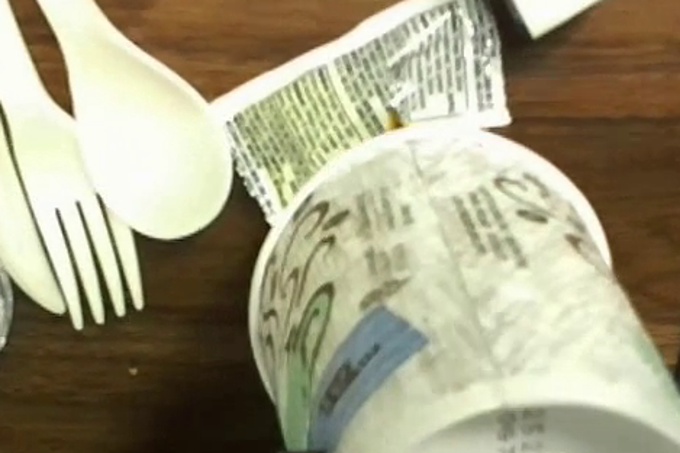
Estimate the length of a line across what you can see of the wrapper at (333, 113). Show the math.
Real size ≈ 7.8 cm
Endpoints: (233, 155), (500, 43)
Size in the image = √((500 − 233)² + (155 − 43)²) = 290 px
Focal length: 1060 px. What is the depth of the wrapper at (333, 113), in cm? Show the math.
Depth = focal length × real size / size in the image = 1060 × 7.8 / 290 = 28.5 cm
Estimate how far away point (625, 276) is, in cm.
30.9
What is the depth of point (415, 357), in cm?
15.4
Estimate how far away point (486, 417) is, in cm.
14.0
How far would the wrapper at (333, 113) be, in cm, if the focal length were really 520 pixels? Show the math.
Depth = focal length × real size / size in the image = 520 × 7.8 / 290 = 14.0 cm
